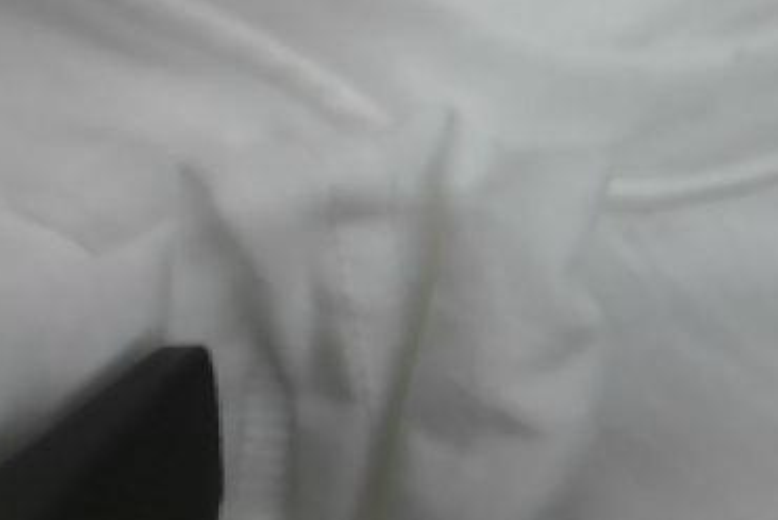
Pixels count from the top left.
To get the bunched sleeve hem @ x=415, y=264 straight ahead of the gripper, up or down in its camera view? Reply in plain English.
Up, toward the bunched sleeve hem @ x=415, y=264.
